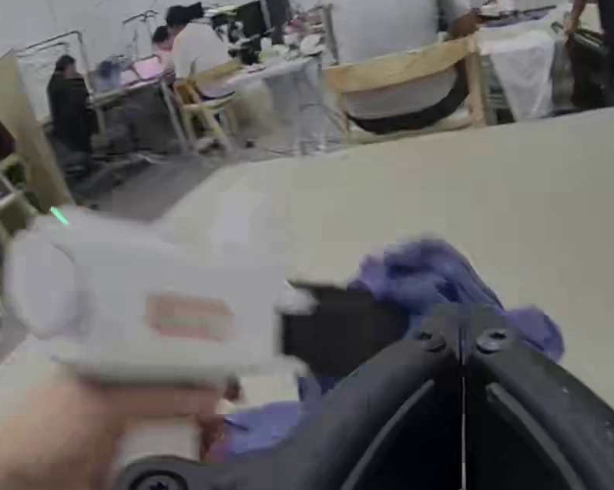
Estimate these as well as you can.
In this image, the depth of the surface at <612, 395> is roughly 38.0 cm.
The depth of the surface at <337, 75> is 127.4 cm.
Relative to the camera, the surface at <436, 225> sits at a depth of 77.9 cm.
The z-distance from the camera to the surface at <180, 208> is 129.2 cm.
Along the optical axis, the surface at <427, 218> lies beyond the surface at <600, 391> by 41.8 cm.
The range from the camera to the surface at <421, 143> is 111.6 cm.
